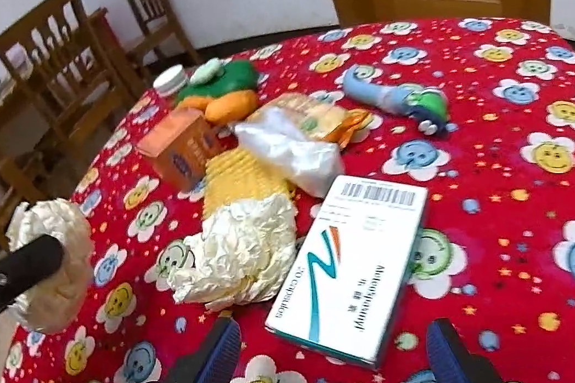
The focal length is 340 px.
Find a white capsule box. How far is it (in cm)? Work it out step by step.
Location: (355, 271)
Edge pixels: (302, 244), (406, 282)
Apparent size = √((406 − 302)² + (282 − 244)²) = 111 px
True size ≈ 5.0 cm
Distance from the camera = focal length × true size ÷ apparent size = 340 × 5.0 ÷ 111 = 15.3 cm
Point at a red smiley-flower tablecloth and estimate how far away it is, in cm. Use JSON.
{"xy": [535, 243], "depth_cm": 14.9}
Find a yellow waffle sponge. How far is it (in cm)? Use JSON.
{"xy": [242, 177], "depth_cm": 21.2}
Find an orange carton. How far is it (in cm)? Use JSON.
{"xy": [179, 152], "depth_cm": 22.4}
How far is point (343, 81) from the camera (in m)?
0.248
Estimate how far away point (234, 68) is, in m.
0.311
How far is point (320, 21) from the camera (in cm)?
146.3
